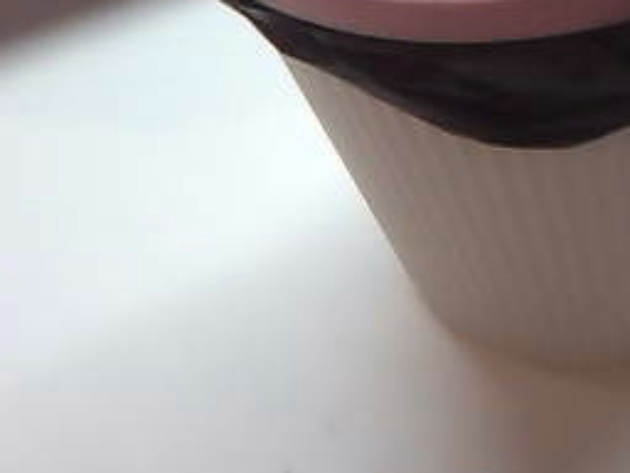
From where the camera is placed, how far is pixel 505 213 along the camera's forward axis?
0.366 m

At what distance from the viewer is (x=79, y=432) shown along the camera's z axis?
1.766 ft

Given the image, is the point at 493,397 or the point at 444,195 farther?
the point at 493,397

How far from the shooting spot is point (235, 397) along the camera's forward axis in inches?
20.62

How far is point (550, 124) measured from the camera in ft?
0.978

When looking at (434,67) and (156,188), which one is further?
(156,188)

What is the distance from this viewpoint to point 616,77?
10.64 inches

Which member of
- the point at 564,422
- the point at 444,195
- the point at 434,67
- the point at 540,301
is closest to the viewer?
the point at 434,67

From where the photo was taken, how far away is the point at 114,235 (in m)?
0.596

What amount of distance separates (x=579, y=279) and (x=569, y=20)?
0.164 meters

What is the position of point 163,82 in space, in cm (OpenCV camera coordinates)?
(-8.4, -8.7, 64.8)

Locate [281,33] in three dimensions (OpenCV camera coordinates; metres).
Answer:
(-0.009, -0.054, 0.300)

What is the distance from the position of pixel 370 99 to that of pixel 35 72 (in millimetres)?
397

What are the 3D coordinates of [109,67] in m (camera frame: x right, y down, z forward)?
(-0.117, -0.098, 0.667)

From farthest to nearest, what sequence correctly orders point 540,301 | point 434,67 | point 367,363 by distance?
1. point 367,363
2. point 540,301
3. point 434,67

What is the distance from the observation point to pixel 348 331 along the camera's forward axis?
0.524 m

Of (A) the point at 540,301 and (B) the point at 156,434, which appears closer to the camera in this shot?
(A) the point at 540,301

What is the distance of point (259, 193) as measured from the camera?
1.918 ft

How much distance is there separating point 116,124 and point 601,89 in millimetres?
408

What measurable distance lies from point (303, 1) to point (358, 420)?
10.31 inches

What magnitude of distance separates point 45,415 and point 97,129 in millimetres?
167

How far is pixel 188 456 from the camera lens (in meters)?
0.514

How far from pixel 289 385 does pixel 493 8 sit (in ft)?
0.962
